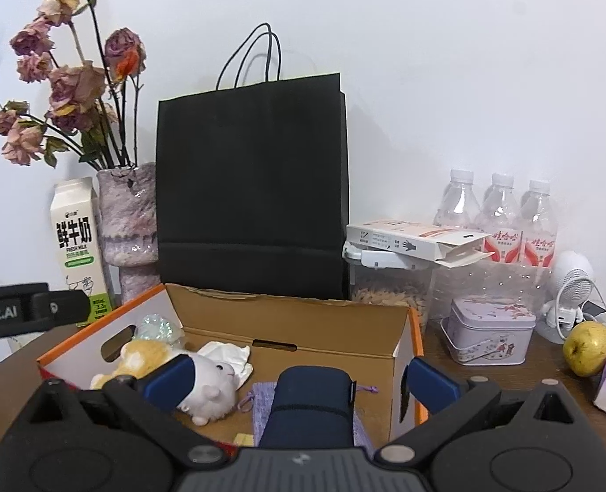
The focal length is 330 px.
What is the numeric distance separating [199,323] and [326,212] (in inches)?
8.97

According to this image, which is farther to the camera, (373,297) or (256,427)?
(373,297)

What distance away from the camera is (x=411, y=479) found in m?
0.04

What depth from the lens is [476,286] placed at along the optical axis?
400 mm

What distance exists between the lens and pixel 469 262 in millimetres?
299

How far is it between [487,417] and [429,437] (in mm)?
27

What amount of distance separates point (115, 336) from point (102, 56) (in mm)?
343

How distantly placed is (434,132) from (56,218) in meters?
0.57

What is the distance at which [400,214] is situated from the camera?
459 millimetres

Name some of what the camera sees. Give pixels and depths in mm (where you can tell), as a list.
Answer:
- yellow-green apple (588, 348)
- white plush toy (213, 385): 250 mm
- iridescent ball (156, 326): 325 mm
- black paper bag (253, 191): 379 mm
- open cardboard box (293, 315): 382 mm
- navy pouch (308, 403): 238 mm

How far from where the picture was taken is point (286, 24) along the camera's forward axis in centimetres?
42.5

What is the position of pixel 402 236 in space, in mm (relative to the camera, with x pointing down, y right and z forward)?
(-11, 106, 343)

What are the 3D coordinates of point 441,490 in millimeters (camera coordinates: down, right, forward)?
(40, 23, 39)

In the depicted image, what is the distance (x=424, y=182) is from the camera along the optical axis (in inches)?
17.33

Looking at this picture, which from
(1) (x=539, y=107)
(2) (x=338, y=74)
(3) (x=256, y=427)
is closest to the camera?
(3) (x=256, y=427)

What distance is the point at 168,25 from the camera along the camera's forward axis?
0.46 meters

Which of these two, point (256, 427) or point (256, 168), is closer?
point (256, 427)

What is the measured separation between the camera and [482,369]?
32.7cm
